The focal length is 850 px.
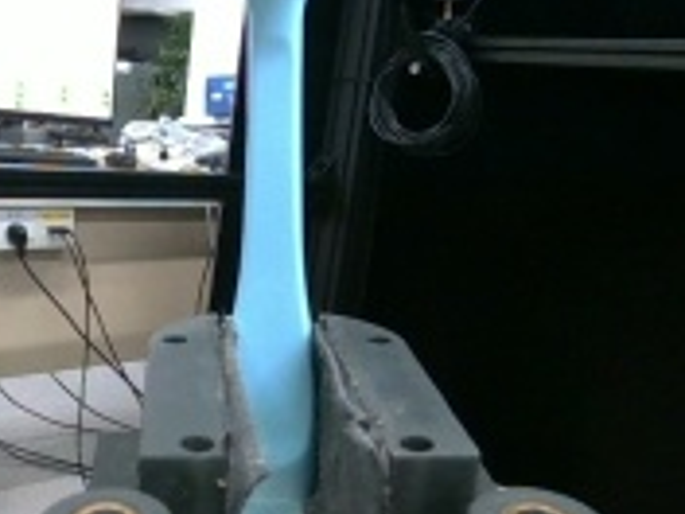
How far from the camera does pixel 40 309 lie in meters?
1.52

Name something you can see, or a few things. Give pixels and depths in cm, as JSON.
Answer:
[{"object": "toothbrush handle", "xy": [274, 251], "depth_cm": 10.0}]

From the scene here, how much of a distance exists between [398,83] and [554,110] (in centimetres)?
23.0

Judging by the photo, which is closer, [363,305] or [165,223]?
[363,305]

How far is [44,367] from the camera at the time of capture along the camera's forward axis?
154.7 centimetres

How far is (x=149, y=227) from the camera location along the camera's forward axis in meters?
1.66

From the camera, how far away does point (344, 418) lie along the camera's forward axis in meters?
0.09

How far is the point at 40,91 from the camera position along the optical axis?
1.77 meters

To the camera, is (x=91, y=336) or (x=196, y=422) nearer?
(x=196, y=422)

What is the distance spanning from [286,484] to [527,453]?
1291 millimetres

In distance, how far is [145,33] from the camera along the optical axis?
4.23m

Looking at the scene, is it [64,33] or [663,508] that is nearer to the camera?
[663,508]

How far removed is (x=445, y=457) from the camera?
7.8 cm

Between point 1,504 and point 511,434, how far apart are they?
3.452 feet

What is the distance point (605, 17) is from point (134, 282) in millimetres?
940

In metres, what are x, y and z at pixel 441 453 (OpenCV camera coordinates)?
(0.009, 0.018, 0.078)

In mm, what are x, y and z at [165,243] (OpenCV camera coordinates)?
(-361, -28, 1690)

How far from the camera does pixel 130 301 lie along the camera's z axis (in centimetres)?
165.3
